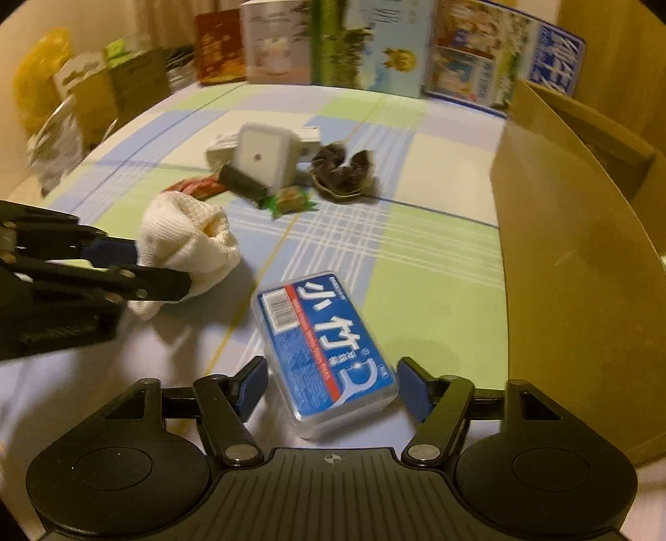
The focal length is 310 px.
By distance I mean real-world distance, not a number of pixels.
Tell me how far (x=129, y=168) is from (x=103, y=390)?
307 millimetres

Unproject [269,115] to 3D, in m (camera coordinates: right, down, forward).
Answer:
(-0.090, -0.255, 0.406)

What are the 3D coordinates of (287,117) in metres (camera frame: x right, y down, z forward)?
(-0.062, -0.243, 0.398)

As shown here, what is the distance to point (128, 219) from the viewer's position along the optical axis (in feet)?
0.87

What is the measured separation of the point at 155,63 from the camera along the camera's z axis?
0.92m

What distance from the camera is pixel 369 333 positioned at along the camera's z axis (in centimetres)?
14.0

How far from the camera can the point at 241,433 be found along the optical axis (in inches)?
2.53

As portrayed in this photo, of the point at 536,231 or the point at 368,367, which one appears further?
the point at 536,231

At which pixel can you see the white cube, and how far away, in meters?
(262, 160), 0.267 meters

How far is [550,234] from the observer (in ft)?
0.49

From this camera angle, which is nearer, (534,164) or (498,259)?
(534,164)

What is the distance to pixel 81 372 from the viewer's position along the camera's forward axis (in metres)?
0.16

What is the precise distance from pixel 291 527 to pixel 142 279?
0.435ft

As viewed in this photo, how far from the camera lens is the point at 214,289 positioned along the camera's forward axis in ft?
0.70

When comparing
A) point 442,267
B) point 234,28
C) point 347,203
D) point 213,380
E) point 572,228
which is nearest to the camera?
point 213,380

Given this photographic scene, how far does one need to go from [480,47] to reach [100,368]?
665 millimetres

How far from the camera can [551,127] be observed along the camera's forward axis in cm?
14.7

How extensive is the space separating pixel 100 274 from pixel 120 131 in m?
0.50

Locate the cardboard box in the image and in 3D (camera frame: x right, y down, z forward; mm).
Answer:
(574, 266), at (118, -10, 117)
